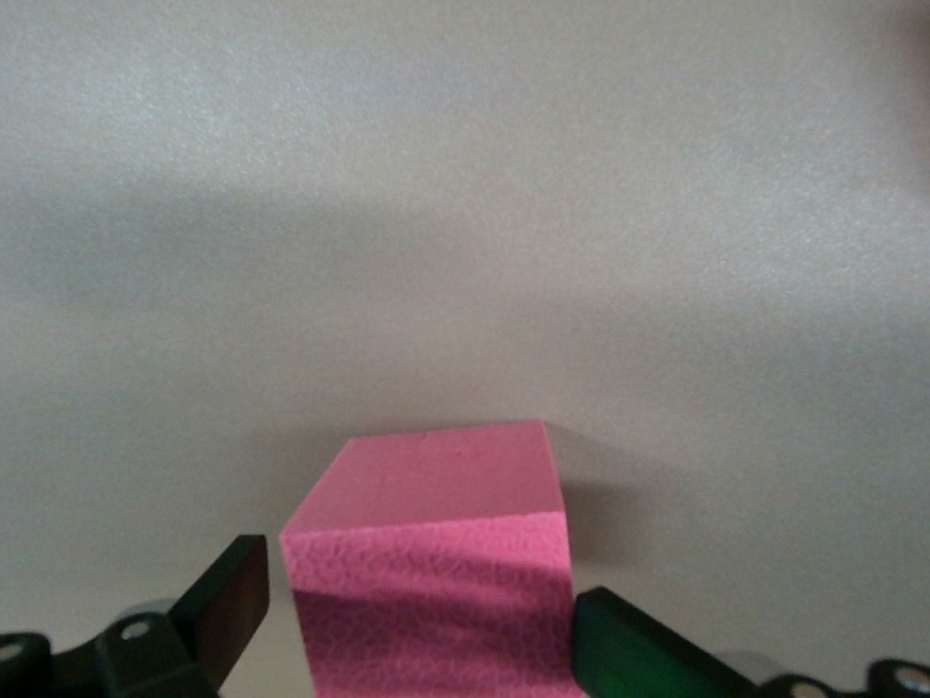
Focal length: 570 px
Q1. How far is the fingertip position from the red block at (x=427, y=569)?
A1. about 5.5 centimetres

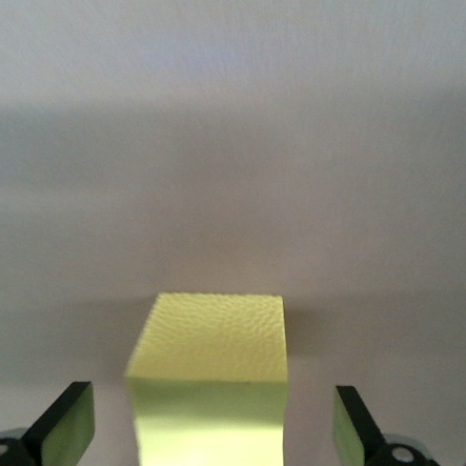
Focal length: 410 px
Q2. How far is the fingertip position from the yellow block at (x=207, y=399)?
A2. about 2.6 centimetres

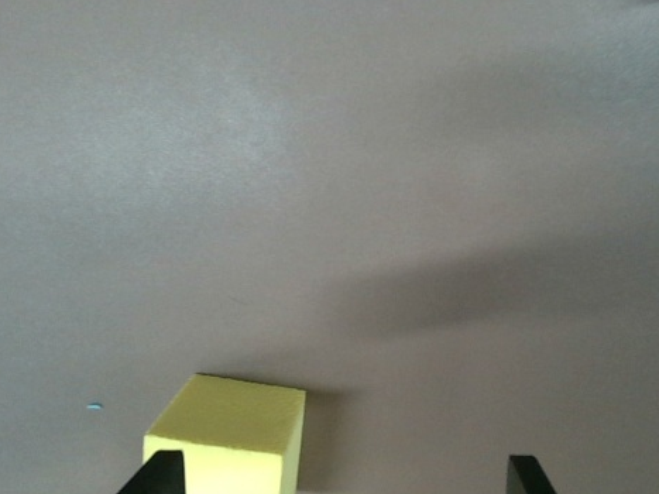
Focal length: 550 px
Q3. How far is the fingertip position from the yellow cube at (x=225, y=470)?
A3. about 9.0 centimetres

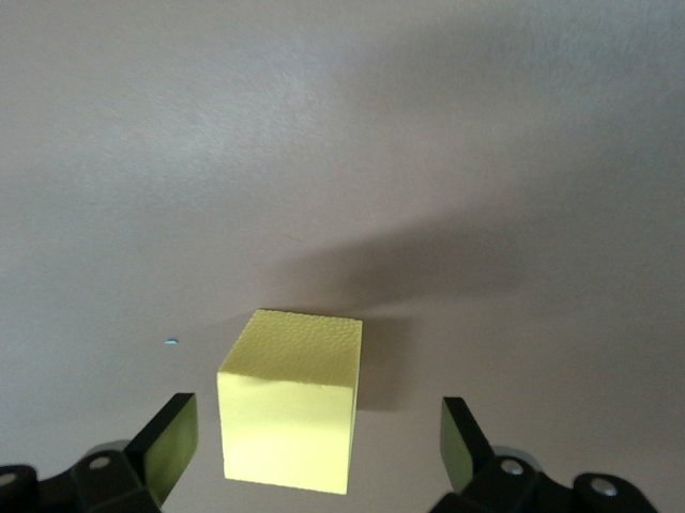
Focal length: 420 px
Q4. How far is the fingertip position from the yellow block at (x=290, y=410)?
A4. about 2.1 centimetres

